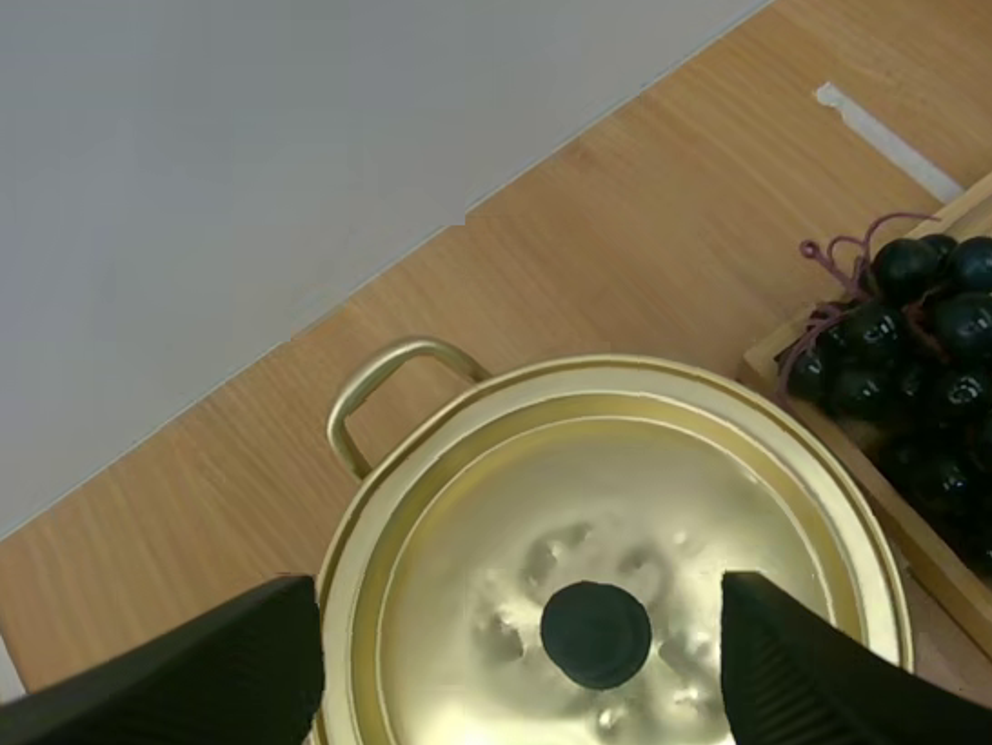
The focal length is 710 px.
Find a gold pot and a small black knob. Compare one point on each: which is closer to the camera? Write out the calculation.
Gold pot: pixel (640, 475), depth ≈ 21.4 cm
Small black knob: pixel (595, 627), depth ≈ 17.4 cm
Comparison: 17.4 < 21.4
Closer to the camera: small black knob
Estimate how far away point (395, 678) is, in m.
0.206
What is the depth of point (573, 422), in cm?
22.3
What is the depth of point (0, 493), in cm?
30.6
